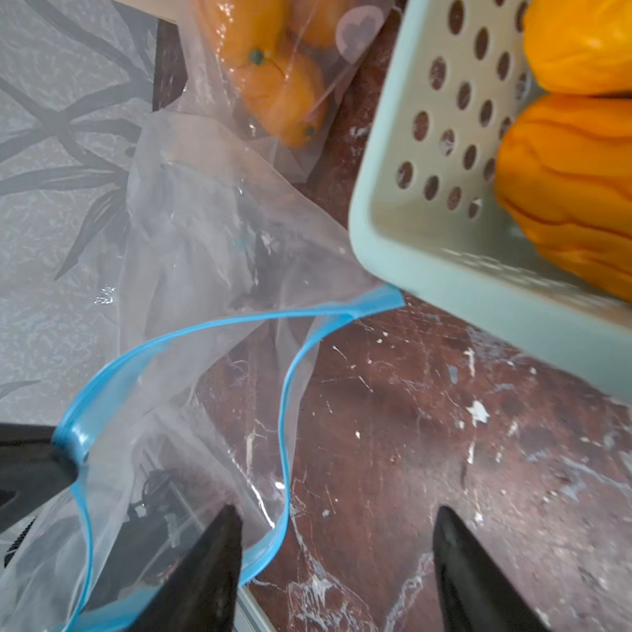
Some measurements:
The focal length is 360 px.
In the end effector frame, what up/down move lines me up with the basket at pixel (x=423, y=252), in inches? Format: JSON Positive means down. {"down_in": -2.3}
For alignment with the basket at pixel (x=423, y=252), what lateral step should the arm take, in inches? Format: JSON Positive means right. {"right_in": 1.0}
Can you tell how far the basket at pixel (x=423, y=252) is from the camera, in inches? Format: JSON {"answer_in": 3.9}
